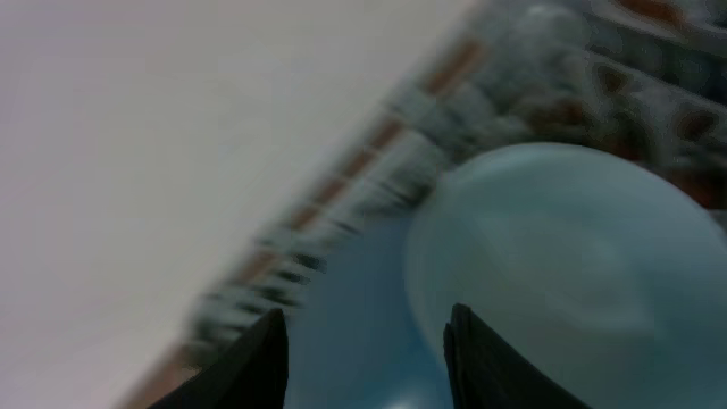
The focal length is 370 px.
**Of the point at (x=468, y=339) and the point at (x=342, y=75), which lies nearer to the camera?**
point at (x=468, y=339)

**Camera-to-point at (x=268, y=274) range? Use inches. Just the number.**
16.2

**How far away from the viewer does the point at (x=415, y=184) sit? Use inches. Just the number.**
14.8

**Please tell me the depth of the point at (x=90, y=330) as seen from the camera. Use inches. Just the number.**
20.8

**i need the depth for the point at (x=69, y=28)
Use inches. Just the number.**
13.0

